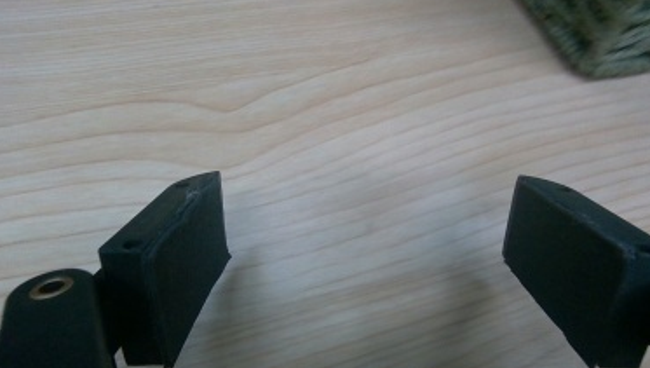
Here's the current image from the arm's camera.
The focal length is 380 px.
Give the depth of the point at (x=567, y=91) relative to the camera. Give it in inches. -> 5.7 in
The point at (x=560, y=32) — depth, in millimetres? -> 155 mm
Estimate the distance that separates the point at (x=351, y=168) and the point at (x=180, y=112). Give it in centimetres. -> 6.5 cm
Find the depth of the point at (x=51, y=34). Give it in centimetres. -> 15.5 cm
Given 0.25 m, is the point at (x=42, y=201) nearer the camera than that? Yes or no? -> yes
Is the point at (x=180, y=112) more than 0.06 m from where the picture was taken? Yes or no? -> yes
